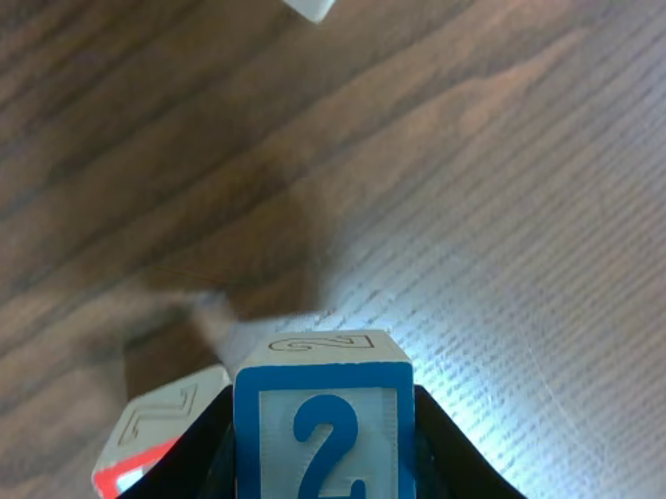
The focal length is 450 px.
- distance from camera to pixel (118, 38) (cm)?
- about 10.8 cm
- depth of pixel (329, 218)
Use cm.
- about 12.4 cm
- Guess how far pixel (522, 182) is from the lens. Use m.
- about 0.131 m
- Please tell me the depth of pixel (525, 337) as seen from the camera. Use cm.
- about 14.1 cm
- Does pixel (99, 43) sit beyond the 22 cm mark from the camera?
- no
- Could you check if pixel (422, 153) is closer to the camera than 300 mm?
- yes
